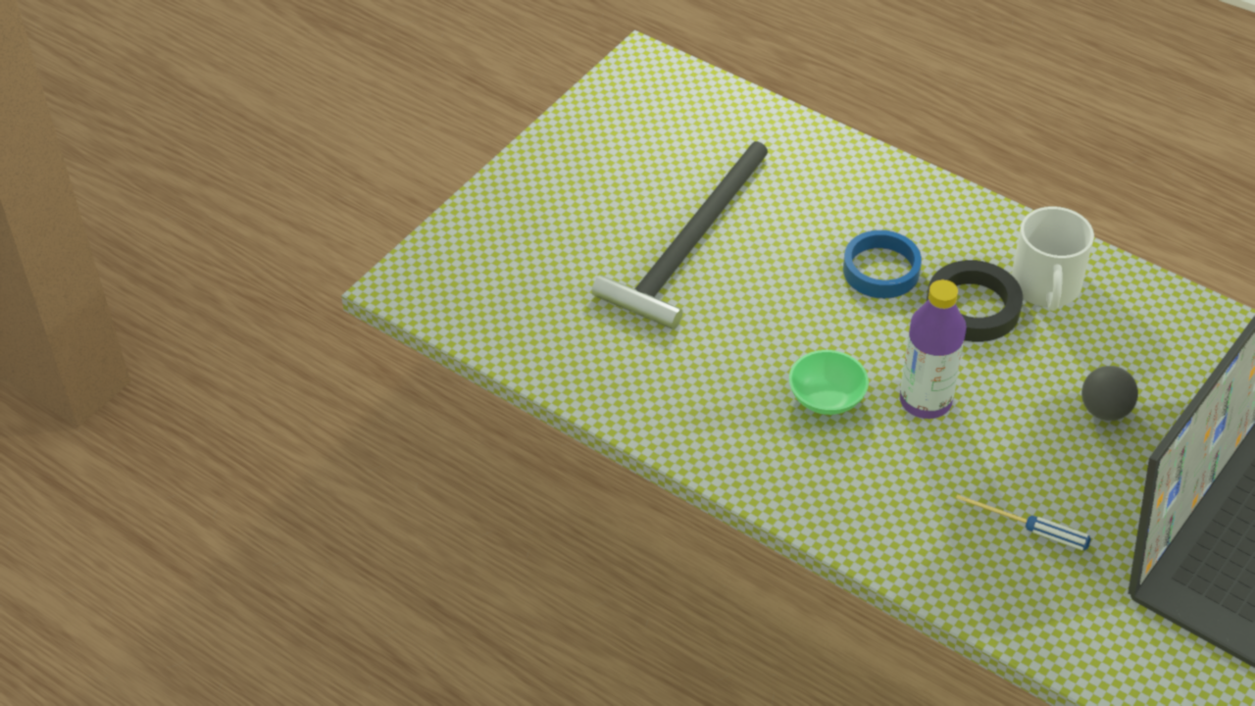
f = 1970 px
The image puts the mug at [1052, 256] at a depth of 2.28 meters.
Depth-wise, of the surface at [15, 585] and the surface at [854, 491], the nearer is the surface at [854, 491].
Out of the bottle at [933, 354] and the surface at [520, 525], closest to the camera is the bottle at [933, 354].
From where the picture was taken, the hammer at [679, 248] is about 2.38 meters away.
